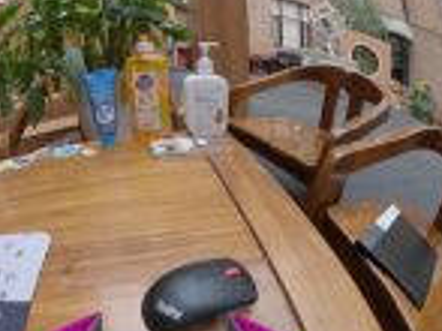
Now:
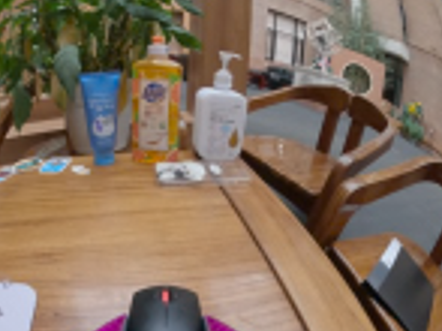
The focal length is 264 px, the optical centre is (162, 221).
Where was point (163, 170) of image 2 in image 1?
[157, 145]
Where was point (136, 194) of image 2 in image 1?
[134, 165]
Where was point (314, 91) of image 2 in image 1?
[312, 71]
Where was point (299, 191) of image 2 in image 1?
[297, 164]
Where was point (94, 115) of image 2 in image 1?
[97, 106]
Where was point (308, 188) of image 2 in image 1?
[305, 160]
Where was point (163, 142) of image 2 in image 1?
[157, 124]
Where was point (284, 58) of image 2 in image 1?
[292, 43]
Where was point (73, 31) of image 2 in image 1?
[77, 35]
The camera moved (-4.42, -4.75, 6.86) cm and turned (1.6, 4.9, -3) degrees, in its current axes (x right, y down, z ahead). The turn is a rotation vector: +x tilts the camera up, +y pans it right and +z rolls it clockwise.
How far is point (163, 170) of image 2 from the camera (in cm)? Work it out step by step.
In image 1: (157, 145)
Lens distortion: small
Corrected for the turn = (157, 145) rotated by (-1.6, -4.9, 3) degrees = (138, 152)
Parallax in x = 138 - 163 = -25 px
Pixels from centre = 138 - 162 = -24 px
Depth = (focal length * move right - pixels from centre * move ahead) / parallax = (264 * (-4.42) - (-24) * 6.86) / (-25) = (-1166.88 - (-164.64)) / (-25) = -1002.24 / (-25) = 40.1 cm
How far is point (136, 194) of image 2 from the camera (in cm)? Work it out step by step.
In image 1: (134, 165)
Lens distortion: small
Corrected for the turn = (134, 165) rotated by (-1.6, -4.9, 3) degrees = (114, 170)
Parallax in y = 170 - 194 = -24 px
Pixels from centre = 170 - 221 = -51 px
Depth = (focal length * move down - pixels from centre * move ahead) / parallax = (264 * (-4.75) - (-51) * 6.86) / (-24) = (-1254 - (-349.86)) / (-24) = -904.14 / (-24) = 37.7 cm
